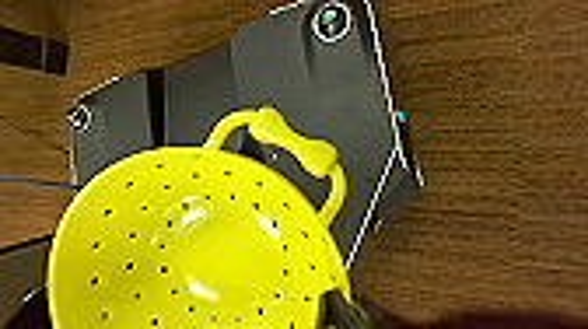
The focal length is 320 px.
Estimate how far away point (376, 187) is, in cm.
40.0
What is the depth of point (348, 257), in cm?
39.5
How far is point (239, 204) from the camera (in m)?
0.16
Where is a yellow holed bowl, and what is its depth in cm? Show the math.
Pixel: (194, 246)
Edges: (57, 238), (330, 238)
Span in the image = 330 − 57 = 273 px
True span ≈ 12.2 cm
Distance from the camera = focal length × true span / span in the image = 320 × 12.2 / 273 = 14.3 cm
